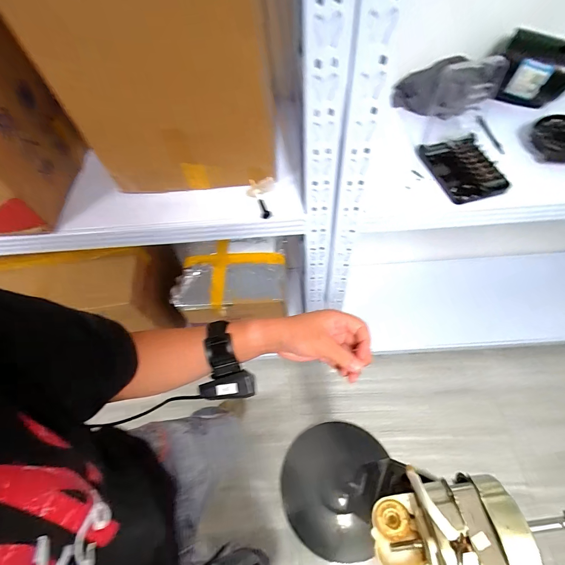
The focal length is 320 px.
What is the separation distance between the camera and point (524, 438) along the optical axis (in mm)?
1169

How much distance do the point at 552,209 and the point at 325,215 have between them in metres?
0.428

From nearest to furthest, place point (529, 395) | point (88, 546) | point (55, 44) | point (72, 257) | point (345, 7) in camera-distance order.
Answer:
point (88, 546) < point (345, 7) < point (55, 44) < point (72, 257) < point (529, 395)

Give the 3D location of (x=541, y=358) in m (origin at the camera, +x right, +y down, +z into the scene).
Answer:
(1.087, 0.319, 1.341)

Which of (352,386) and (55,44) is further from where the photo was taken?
(352,386)

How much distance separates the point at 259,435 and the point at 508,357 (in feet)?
3.562

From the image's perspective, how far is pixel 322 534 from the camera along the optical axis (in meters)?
1.065

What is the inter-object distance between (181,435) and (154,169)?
1.714ft

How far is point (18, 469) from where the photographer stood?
211 mm

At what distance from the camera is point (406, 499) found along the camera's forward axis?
28.6cm

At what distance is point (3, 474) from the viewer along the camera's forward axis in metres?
0.201

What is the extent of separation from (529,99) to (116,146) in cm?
87.5

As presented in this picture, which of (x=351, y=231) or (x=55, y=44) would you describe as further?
(x=351, y=231)

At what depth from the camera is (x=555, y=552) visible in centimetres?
108.0

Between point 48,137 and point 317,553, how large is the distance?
135.7cm

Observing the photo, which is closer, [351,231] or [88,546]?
[88,546]

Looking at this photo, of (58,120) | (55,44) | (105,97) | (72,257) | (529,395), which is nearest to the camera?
(55,44)

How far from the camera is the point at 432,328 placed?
132.3 cm

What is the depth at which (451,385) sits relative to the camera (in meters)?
1.308

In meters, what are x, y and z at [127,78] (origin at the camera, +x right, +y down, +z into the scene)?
(-0.196, -0.259, 0.405)

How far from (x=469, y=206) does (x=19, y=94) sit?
2.581ft

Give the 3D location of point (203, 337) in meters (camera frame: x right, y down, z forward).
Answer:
(-0.102, 0.071, 0.412)

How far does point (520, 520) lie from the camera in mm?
250
